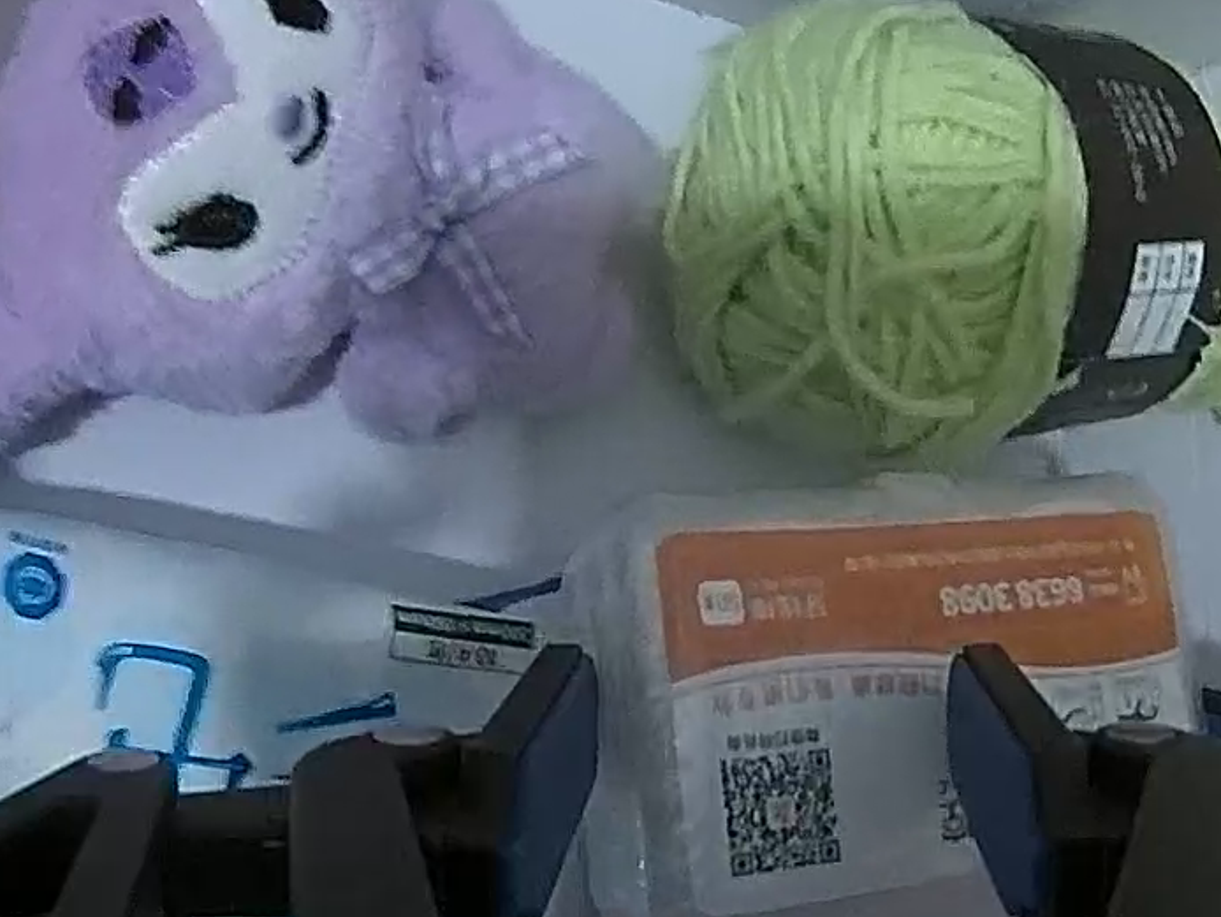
### If we keep only the pixel columns to the left of the green yarn ball's center, is the purple plush toy's center kept?
yes

### If the purple plush toy is dragged toward the green yarn ball, which side of the purple plush toy trails, right or left?
left

